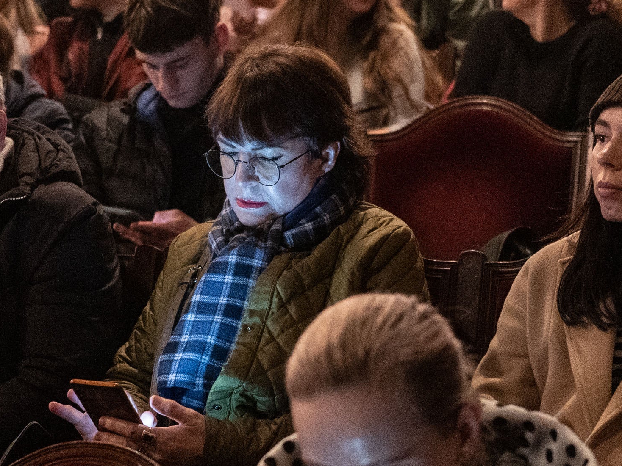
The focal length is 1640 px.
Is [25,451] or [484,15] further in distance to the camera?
[484,15]

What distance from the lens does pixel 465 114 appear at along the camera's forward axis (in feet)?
11.8

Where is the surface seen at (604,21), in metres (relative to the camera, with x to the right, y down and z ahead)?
(0.72, -0.52, 4.02)

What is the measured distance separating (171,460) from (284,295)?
1.03ft

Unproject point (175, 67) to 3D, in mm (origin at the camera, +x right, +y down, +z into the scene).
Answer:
(-272, -333, 3292)

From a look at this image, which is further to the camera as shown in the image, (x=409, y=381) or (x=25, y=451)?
(x=25, y=451)

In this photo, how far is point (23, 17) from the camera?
4.33 m

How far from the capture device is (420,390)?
1.51 m

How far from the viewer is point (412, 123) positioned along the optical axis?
364cm

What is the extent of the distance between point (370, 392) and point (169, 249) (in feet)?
4.24

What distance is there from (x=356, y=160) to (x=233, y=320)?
31 centimetres

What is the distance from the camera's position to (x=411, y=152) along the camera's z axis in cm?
361

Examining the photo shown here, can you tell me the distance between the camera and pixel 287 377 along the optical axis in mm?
1552

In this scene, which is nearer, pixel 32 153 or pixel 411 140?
pixel 32 153

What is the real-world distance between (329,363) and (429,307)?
13 cm

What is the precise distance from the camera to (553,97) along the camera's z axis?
4.00m

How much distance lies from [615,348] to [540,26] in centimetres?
197

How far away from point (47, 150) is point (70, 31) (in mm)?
1641

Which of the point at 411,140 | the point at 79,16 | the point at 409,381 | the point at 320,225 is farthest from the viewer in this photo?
the point at 79,16

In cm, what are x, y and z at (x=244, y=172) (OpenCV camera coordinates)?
(-10, -9, 248)

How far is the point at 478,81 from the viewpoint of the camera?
13.6ft

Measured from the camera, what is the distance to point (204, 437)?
2317 mm

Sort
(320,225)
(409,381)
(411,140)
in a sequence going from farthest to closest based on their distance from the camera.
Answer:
(411,140), (320,225), (409,381)
